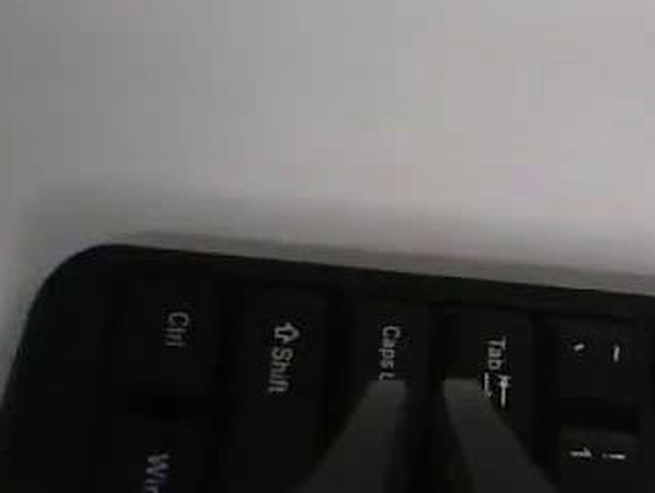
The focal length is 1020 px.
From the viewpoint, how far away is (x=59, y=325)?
0.186m

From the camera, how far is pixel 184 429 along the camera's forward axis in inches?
6.94

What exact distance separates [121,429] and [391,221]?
0.069 metres

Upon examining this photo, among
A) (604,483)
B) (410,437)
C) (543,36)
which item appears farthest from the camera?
(543,36)

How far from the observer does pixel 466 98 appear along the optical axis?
0.221m

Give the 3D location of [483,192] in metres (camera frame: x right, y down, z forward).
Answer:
(0.033, -0.011, 0.215)

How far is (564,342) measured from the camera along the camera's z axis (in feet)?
0.603

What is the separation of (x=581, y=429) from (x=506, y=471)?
0.304 ft

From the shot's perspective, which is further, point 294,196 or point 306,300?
point 294,196

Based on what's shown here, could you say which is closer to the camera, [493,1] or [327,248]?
[327,248]

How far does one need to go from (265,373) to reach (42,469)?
39 mm

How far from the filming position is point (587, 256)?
0.212 metres

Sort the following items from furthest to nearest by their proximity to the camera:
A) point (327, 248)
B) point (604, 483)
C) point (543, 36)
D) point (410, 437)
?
point (543, 36) > point (327, 248) > point (604, 483) > point (410, 437)

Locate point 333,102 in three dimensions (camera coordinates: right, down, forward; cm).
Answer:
(0.1, -3.1, 21.8)

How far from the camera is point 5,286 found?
20.0 cm

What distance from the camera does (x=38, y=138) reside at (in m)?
0.210

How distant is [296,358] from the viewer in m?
0.180

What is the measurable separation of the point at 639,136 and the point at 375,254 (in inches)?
2.60

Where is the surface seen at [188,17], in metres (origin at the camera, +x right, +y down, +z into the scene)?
(-0.030, -0.049, 0.222)

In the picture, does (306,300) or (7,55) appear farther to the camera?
(7,55)

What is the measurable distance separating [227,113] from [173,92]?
1.2cm

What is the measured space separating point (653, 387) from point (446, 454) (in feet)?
0.327

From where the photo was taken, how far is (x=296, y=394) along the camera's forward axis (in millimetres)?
178
